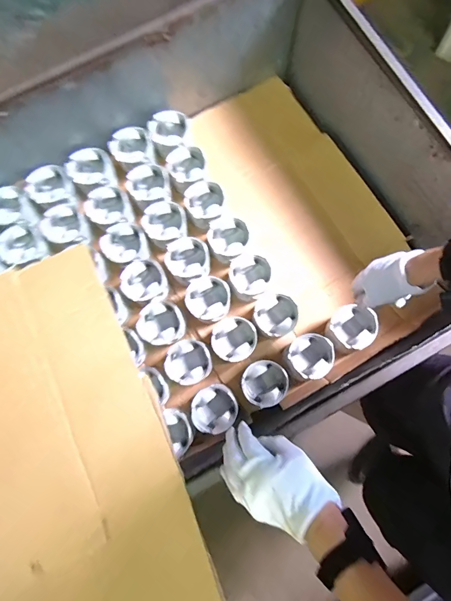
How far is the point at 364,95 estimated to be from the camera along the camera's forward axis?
711 millimetres

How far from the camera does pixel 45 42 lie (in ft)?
4.504

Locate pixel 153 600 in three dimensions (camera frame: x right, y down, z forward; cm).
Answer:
(-11.0, 46.2, 54.2)

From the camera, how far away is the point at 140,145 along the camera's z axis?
854 millimetres

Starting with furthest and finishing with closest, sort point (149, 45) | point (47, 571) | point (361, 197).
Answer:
point (361, 197)
point (149, 45)
point (47, 571)

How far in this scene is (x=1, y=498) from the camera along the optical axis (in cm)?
51.8

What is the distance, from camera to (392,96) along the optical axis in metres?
0.660

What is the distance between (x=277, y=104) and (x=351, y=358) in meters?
0.666

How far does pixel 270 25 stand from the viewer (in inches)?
30.80

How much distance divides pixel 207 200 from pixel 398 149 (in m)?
0.416

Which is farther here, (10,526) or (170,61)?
(170,61)

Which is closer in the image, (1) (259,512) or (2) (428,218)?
(1) (259,512)

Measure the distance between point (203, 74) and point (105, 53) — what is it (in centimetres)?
26.6

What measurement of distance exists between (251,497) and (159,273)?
1.629 feet

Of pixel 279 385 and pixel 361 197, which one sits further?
pixel 361 197

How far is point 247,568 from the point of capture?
110.2 cm

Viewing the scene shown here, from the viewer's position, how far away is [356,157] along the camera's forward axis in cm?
83.7

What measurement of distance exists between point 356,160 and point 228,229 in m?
0.355

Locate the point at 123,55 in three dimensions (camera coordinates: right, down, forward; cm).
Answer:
(-19.6, -47.1, 67.6)

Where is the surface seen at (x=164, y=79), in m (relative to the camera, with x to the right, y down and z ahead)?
(-0.138, -0.498, 0.793)

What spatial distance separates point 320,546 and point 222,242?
0.602 meters

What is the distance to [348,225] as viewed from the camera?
839 mm

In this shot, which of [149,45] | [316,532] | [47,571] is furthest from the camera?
[149,45]
